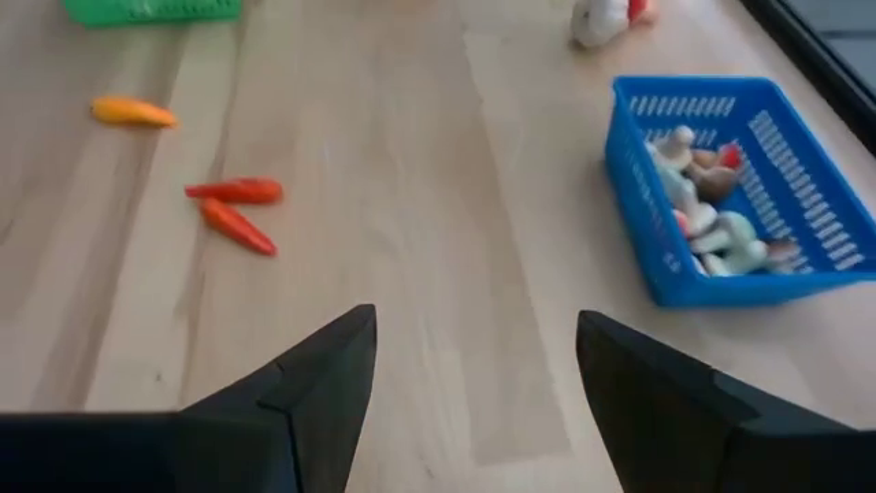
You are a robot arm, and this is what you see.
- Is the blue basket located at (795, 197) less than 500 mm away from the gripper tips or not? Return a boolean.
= True
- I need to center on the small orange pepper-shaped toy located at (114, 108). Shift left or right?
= left
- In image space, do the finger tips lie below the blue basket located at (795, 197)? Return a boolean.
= True
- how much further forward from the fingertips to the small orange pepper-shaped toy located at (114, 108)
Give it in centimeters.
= 22.4
